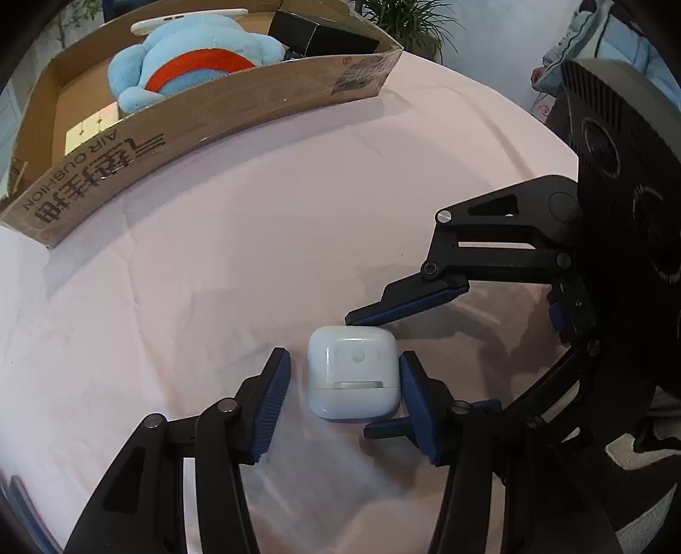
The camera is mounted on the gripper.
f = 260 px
In camera coordinates, the spot at pixel (381, 489) has a depth of 12.3 cm.
The spot at pixel (271, 73) sits 15.6 cm from the camera.
Going straight from the spot at pixel (292, 465) to the spot at pixel (256, 431) covers 7.8 cm.
Of the spot at pixel (319, 370) and the spot at pixel (469, 359), the lower depth value goes to the spot at pixel (319, 370).
The distance from the camera to the spot at pixel (292, 465) is 12.4 cm.
Between the spot at pixel (383, 217) and the spot at pixel (256, 431), the one more in the foreground is the spot at pixel (256, 431).
